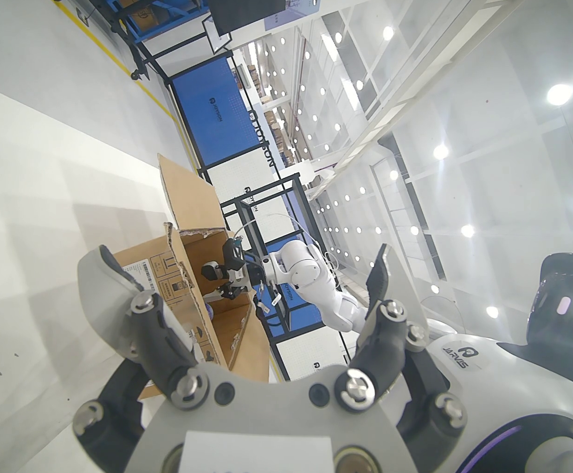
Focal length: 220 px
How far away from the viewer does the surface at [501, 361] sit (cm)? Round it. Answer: About 39 cm.
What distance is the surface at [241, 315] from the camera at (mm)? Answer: Roughly 554 mm.
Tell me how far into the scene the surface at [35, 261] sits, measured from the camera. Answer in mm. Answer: Somewhere near 244 mm.
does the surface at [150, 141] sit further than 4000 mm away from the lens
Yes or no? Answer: No.
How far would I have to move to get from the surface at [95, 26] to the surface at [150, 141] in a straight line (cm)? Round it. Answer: Close to 110 cm.
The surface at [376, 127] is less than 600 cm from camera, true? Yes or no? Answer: Yes.
